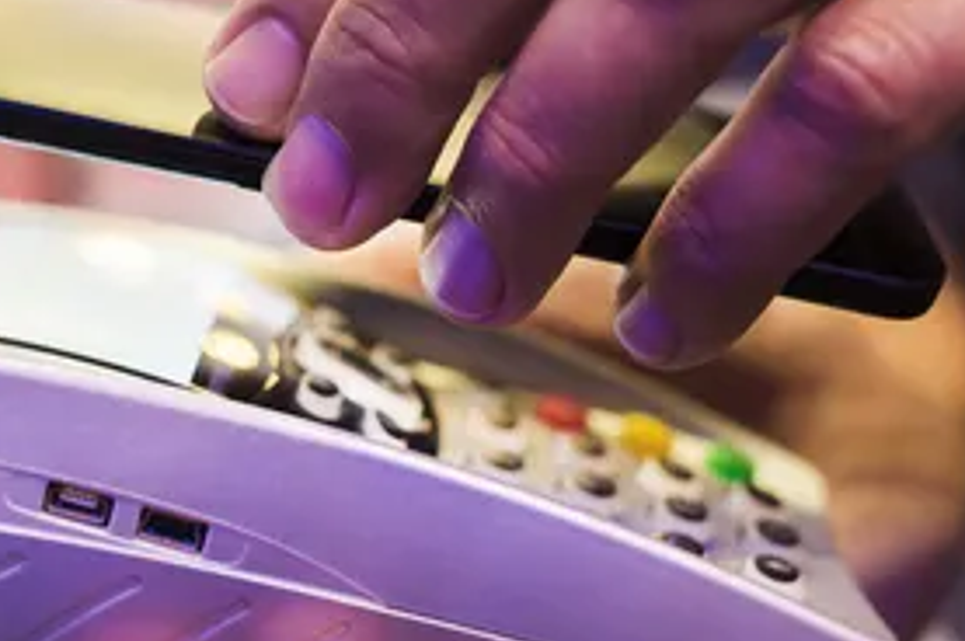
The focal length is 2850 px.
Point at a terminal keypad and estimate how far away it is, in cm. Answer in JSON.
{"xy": [552, 447], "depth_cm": 38.6}
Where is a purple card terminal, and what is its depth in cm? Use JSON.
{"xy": [200, 503], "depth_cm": 36.2}
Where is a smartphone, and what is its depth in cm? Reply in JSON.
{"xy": [172, 127], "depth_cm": 35.5}
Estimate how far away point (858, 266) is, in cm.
35.2
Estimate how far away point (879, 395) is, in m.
0.473
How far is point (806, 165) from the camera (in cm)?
31.8
